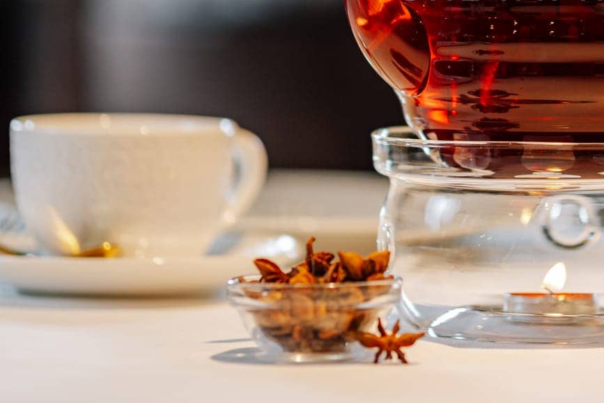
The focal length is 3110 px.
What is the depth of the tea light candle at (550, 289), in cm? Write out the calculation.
Opposite edges: (504, 296), (594, 299)
True span ~ 3.5 cm
Span in pixels = sqrt((594 - 504)**2 + (299 - 296)**2) = 90 px
Distance = focal length * true span / span in pixels = 3110 * 3.5 / 90 = 120.9 cm
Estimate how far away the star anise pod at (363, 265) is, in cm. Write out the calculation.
Opposite edges: (337, 265), (388, 265)
True span ~ 1.9 cm
Span in pixels = 388 - 337 = 51 px
Distance = focal length * true span / span in pixels = 3110 * 1.9 / 51 = 115.9 cm
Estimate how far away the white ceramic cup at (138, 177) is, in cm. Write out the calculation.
Opposite edges: (11, 179), (265, 179)
True span ~ 10.8 cm
Span in pixels = 265 - 11 = 254 px
Distance = focal length * true span / span in pixels = 3110 * 10.8 / 254 = 132.2 cm
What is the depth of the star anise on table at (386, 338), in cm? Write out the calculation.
Opposite edges: (356, 335), (424, 335)
True span ~ 2.5 cm
Span in pixels = 424 - 356 = 68 px
Distance = focal length * true span / span in pixels = 3110 * 2.5 / 68 = 114.3 cm
